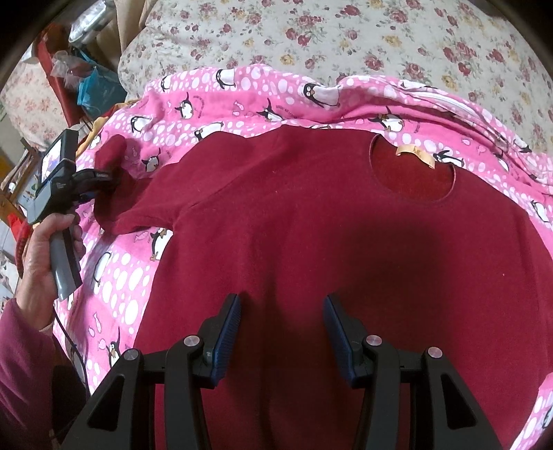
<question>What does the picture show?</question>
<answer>A dark red top laid out on pink penguin-patterned fabric, with black gripper fingers in front and a hand holding a black device at the left.</answer>
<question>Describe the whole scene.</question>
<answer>A dark red long-sleeved top is spread out on pink fabric printed with penguins and pale spots, with floral fabric behind it. Two black gripper fingers reach in from the bottom edge. On the left, a person's hand holds a black handheld device near the end of one sleeve.</answer>
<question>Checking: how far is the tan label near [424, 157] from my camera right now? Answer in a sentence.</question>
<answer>I'd estimate 184 mm.</answer>
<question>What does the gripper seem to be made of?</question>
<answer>Black plastic, with metal screws</answer>
